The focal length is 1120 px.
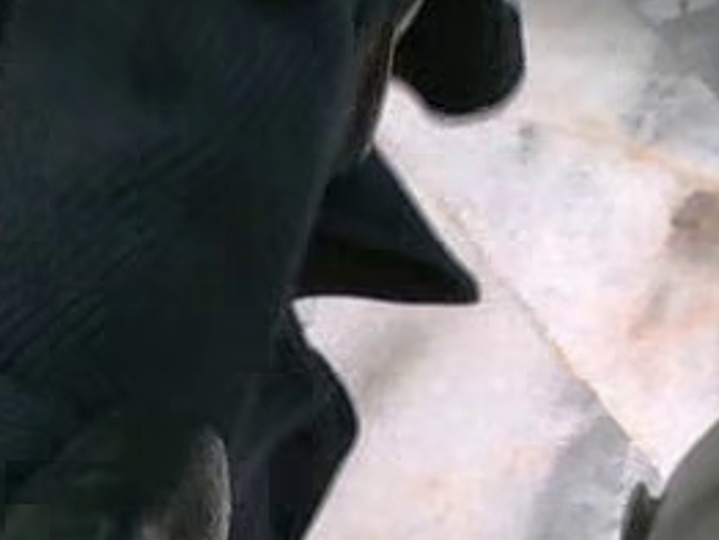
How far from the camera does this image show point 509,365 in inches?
37.48

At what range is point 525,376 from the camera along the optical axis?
37.23 inches

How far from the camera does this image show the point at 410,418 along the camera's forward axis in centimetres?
91.8

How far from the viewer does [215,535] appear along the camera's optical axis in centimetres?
9.0

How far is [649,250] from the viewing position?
1038 mm

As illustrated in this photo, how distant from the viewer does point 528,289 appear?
3.283 feet

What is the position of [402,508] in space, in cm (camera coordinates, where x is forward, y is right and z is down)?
(87.0, 3.4, 19.1)

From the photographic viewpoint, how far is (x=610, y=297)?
1.01m

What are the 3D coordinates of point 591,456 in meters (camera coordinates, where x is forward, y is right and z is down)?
(0.906, 0.193, 0.156)

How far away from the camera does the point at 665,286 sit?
1.02 m

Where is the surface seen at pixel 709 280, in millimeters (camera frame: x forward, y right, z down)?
(1019, 324, 11)

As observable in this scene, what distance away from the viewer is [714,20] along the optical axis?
1.20 m
